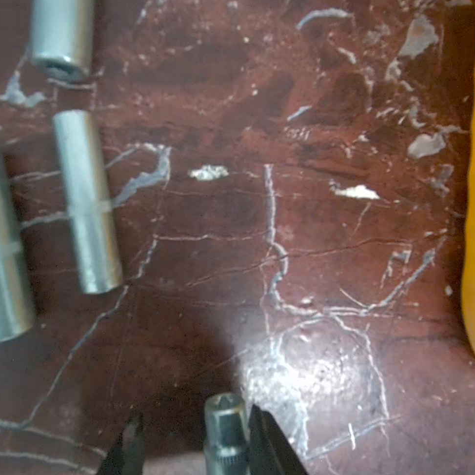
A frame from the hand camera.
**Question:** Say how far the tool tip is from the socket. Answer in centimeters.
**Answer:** 0.9 cm.

